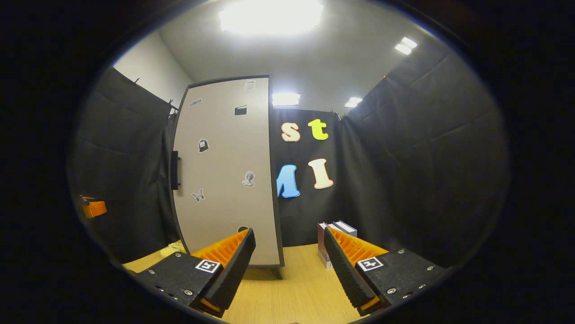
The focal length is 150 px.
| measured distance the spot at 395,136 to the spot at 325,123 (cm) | 99.0 |
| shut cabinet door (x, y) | 227,171 |
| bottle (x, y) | Bottle not visible. |
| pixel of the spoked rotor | Can't see any spoked rotor. |
